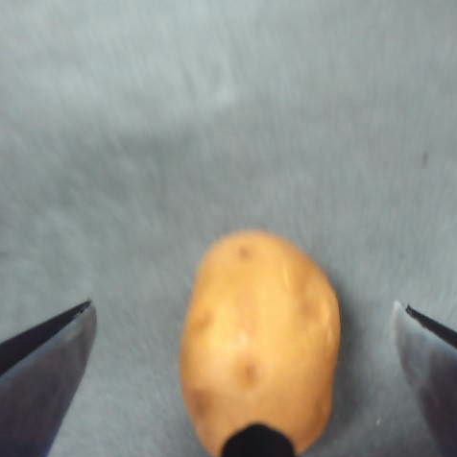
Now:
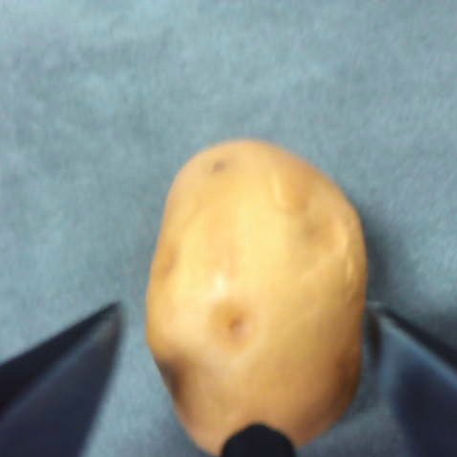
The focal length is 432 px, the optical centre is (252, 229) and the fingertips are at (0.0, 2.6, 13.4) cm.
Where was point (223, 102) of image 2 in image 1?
[228, 191]
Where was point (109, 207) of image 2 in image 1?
[132, 265]
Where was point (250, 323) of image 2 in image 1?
[261, 369]
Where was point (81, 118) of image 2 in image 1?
[114, 190]
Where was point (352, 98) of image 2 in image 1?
[326, 199]
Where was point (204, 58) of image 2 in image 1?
[217, 155]
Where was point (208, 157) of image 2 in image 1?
[235, 244]
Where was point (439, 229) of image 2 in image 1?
[382, 306]
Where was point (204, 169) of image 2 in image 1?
[232, 253]
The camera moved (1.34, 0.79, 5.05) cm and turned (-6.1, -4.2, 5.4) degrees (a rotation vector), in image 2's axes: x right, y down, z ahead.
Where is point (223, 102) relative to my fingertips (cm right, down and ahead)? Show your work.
Match in image 1: (228, 191)
Lens distortion: small
With the camera's turn undone = (228, 191) rotated by (6.1, 4.2, -5.4) degrees = (254, 145)
Shift in y = 145 − 102 = 43 px
Pixels from centre = 145 − 229 = -84 px
Depth = (focal length × move down − pixels from centre × move ahead) ÷ shift = (432 × 0.79 − (-84) × 5.05) ÷ 43 = (341.28 − (-424.2)) ÷ 43 = 765.48 ÷ 43 = 17.8 cm
Right of the camera = (x − centre x) × depth ÷ focal length = (223 − 252) × 17.8 ÷ 432 = -1.2 cm
Down from the camera = (y − centre y) × depth ÷ focal length = (102 − 229) × 17.8 ÷ 432 = -5.2 cm
Offset = (right, down, depth) − fingertips = (-1.2, -5.2, 17.8) − (0.0, 2.6, 13.4) = (-1.2, -7.8, 4.4) cm
Between the fingers? no
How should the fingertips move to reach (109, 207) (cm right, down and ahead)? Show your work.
Match in image 1: (132, 265)
Lens distortion: small
With the camera's turn undone = (132, 265) rotated by (6.1, 4.2, -5.4) degrees = (168, 228)
Shift in x = 168 − 109 = 59 px
Pixels from centre = 168 − 252 = -84 px
Depth = (focal length × move right − pixels from centre × move ahead) ÷ shift = (432 × 1.34 − (-84) × 5.05) ÷ 59 = (578.88 − (-424.2)) ÷ 59 = 1003.08 ÷ 59 = 17.0 cm
Right of the camera = (x − centre x) × depth ÷ focal length = (109 − 252) × 17.0 ÷ 432 = -5.6 cm
Down from the camera = (y − centre y) × depth ÷ focal length = (207 − 229) × 17.0 ÷ 432 = -0.9 cm
Offset = (right, down, depth) − fingertips = (-5.6, -0.9, 17.0) − (0.0, 2.6, 13.4) = (-5.6, -3.5, 3.6) cm
Between the fingers? no
